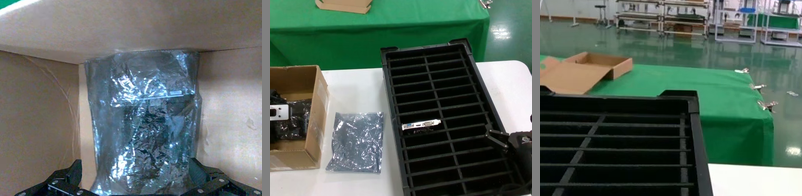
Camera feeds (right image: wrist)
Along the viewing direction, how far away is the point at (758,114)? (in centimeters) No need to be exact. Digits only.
93
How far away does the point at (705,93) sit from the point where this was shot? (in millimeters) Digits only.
1109
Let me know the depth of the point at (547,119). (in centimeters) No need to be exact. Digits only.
52
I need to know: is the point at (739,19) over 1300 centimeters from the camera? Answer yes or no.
no
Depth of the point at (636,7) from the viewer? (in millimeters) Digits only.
7094
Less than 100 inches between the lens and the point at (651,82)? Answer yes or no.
yes
